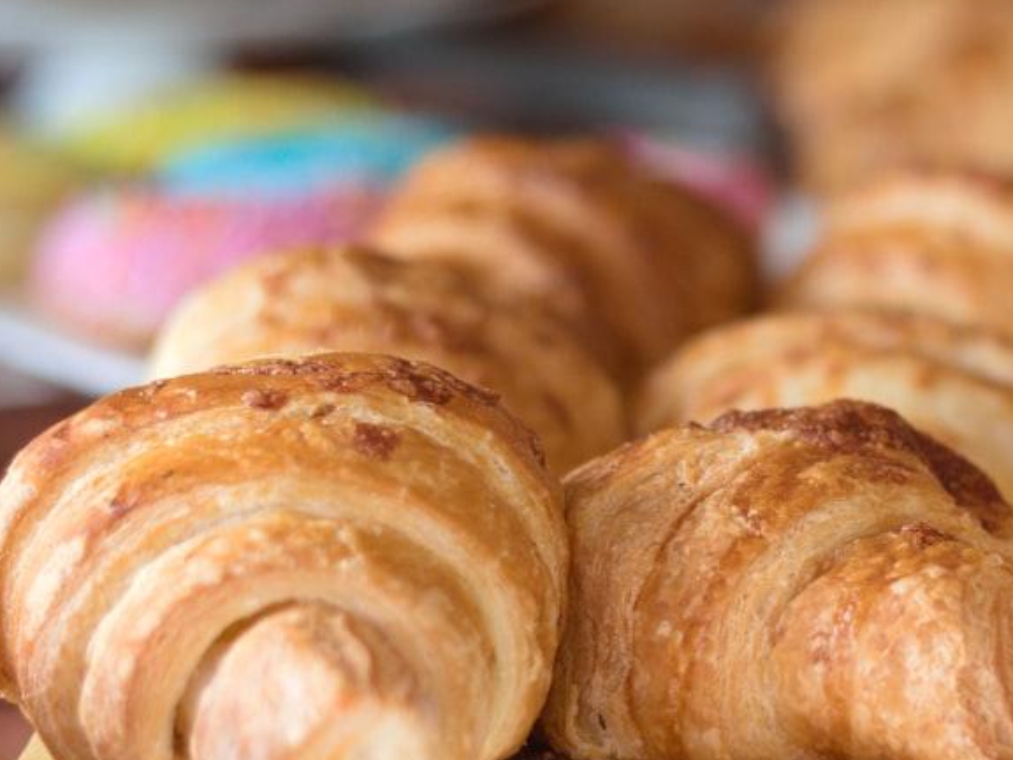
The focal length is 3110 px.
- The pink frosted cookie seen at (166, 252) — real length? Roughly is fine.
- 92 millimeters
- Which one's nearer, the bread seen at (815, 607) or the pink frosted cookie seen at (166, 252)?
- The bread
